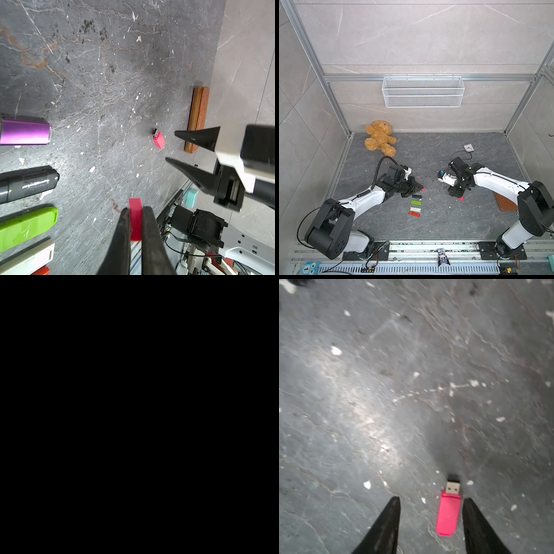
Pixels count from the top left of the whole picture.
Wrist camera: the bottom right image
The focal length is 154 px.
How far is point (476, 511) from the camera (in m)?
0.08
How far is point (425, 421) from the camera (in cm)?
13.6
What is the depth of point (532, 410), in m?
0.13
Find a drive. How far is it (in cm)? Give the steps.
Position in the image: (448, 513)
Opposite edges: (445, 536), (454, 480)
Span in the image = √((454 - 445)² + (536 - 480)²) = 57 px
True span ≈ 5.7 cm
Depth = focal length × true span / span in the image = 154 × 5.7 / 57 = 15.4 cm
